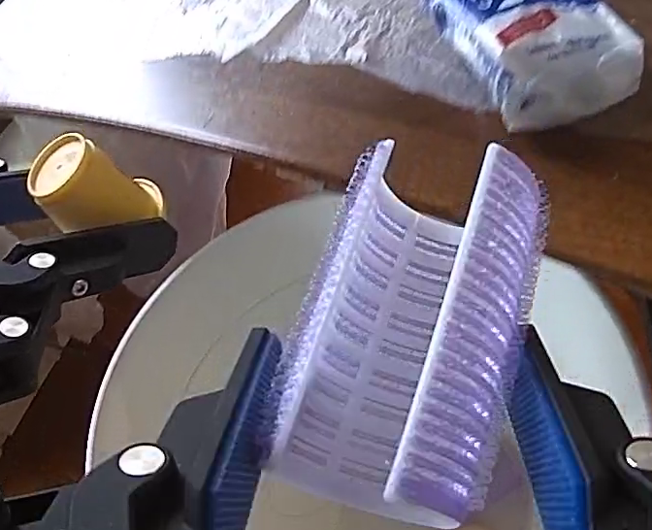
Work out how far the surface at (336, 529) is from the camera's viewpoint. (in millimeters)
431mm
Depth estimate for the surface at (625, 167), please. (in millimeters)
170mm
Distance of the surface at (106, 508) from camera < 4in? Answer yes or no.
yes
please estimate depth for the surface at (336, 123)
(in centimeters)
21.4cm
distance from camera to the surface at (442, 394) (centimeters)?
9.8cm
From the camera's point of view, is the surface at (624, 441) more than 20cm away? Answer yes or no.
no
